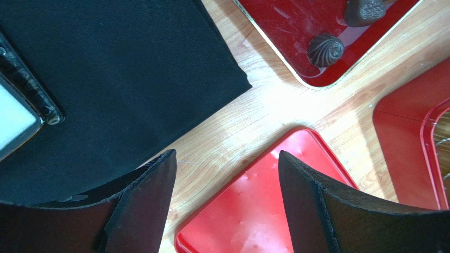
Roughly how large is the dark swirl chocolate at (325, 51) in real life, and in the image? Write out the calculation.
Real size ≈ 2.7 cm
Endpoints: (314, 38), (335, 61)
Apparent size = √((335 − 314)² + (61 − 38)²) = 31 px
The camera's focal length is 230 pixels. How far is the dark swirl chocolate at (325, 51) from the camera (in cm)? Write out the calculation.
Depth = focal length × real size / apparent size = 230 × 2.7 / 31 = 20.0 cm
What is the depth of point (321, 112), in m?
0.230
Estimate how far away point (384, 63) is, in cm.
22.8
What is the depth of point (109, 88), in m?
0.180
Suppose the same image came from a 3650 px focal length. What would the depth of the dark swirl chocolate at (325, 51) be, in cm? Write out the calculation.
Depth = focal length × real size / apparent size = 3650 × 2.7 / 31 = 317.9 cm
